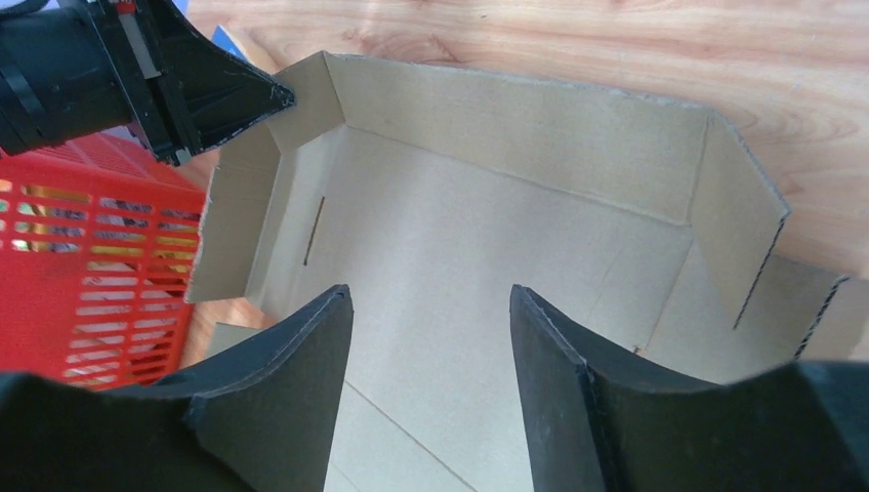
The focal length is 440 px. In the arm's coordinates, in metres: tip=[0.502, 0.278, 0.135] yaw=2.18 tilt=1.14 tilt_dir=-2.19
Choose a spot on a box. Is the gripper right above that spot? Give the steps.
Box: pixel (445, 183)
Going straight down, the gripper lands at: (545, 300)
Error right in the image ≈ -0.064 m
Error up in the image ≈ 0.076 m
Image right, in the arm's axes = (cos(yaw), sin(yaw)) = (cos(2.18), sin(2.18)) = (-0.572, 0.820)
Image up, in the arm's axes = (-sin(yaw), cos(yaw)) = (-0.820, -0.572)
Move = error right * image right + error up * image up = -0.064 * (-0.572, 0.820) + 0.076 * (-0.820, -0.572) = (-0.026, -0.096) m
Goal = tip + move = (0.502, 0.278) + (-0.026, -0.096) = (0.476, 0.182) m
Length of the move = sqrt((-0.026)^2 + (-0.096)^2) = 0.099 m
Lined up (within 0.02 m)? 0.099 >= 0.02, so no
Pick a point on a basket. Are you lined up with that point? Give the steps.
Basket: pixel (100, 209)
Going straight down, the gripper lands at: (545, 300)
Error right in the image ≈ -0.345 m
Error up in the image ≈ 0.081 m
Image right, in the arm's axes = (cos(yaw), sin(yaw)) = (cos(2.18), sin(2.18)) = (-0.572, 0.820)
Image up, in the arm's axes = (-sin(yaw), cos(yaw)) = (-0.820, -0.572)
Move = error right * image right + error up * image up = -0.345 * (-0.572, 0.820) + 0.081 * (-0.820, -0.572) = (0.131, -0.329) m
Goal = tip + move = (0.502, 0.278) + (0.131, -0.329) = (0.633, -0.051) m
Length of the move = sqrt(0.131^2 + (-0.329)^2) = 0.354 m
Lined up (within 0.02 m)? 0.354 >= 0.02, so no
